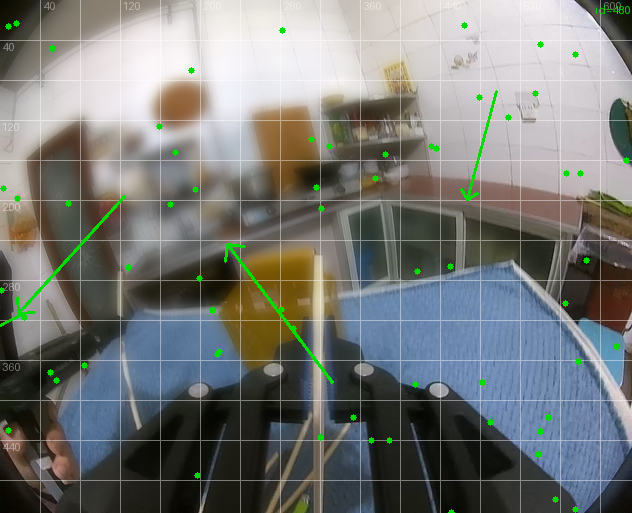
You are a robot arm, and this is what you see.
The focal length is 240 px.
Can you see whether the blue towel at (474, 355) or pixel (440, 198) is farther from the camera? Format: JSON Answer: {"value": "pixel (440, 198)"}
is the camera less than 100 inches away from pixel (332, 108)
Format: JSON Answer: {"value": true}
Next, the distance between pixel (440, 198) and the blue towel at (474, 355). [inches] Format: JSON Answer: {"value_in": 36.5}
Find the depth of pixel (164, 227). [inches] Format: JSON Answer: {"value_in": 53.0}
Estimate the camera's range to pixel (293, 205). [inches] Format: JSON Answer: {"value_in": 48.2}
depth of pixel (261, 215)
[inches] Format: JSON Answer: {"value_in": 45.6}
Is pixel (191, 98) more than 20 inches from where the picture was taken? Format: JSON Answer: {"value": true}
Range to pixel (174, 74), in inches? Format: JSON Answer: {"value_in": 42.3}
